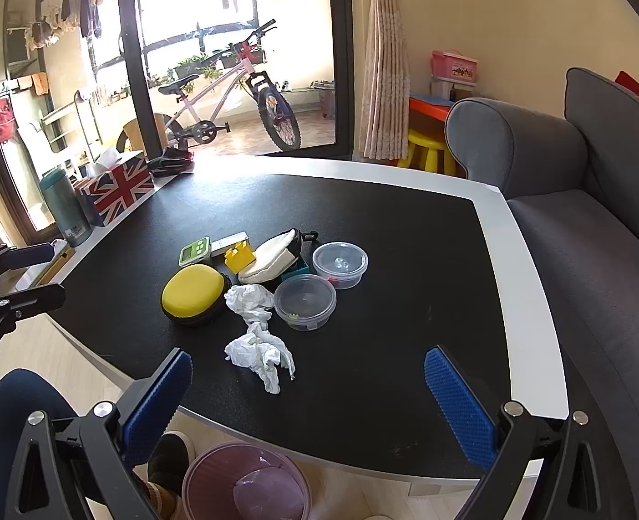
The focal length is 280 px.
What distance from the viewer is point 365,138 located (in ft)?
4.56

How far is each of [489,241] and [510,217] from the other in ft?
0.38

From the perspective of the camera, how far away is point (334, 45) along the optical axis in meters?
1.19

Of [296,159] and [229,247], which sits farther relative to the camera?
[296,159]

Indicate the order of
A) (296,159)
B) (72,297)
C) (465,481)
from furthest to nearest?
(296,159) → (72,297) → (465,481)

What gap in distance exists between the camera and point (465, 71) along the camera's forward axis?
111.0 centimetres

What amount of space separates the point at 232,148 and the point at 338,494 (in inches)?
68.78

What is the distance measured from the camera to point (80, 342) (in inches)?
9.65

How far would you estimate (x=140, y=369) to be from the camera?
0.745ft

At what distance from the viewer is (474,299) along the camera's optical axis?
0.935 feet

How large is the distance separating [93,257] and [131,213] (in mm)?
135

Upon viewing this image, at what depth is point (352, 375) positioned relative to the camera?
0.23m

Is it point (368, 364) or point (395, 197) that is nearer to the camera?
point (368, 364)

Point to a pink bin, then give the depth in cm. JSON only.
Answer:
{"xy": [248, 498], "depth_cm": 42.6}

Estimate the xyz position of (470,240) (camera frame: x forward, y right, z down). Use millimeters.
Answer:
(364, 220, -30)

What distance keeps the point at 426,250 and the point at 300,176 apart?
29.0 centimetres

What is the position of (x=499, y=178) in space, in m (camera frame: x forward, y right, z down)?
(0.501, 0.394, -0.180)

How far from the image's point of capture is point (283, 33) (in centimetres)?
128.2
